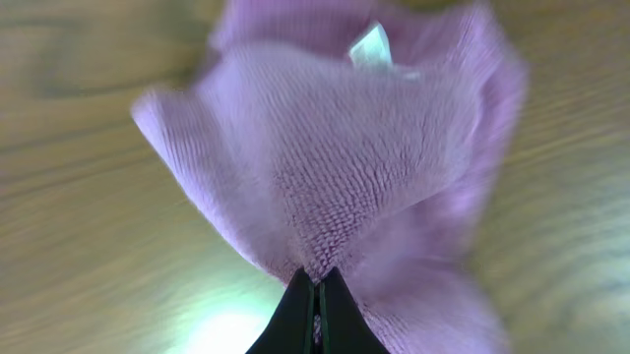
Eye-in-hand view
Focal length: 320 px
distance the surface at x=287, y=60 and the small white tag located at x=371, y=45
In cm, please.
about 5.2 centimeters

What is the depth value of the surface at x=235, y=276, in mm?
about 214 millimeters

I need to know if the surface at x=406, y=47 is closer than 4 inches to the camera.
no

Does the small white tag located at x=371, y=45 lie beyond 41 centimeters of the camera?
no

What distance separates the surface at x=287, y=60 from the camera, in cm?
about 19.0 centimeters

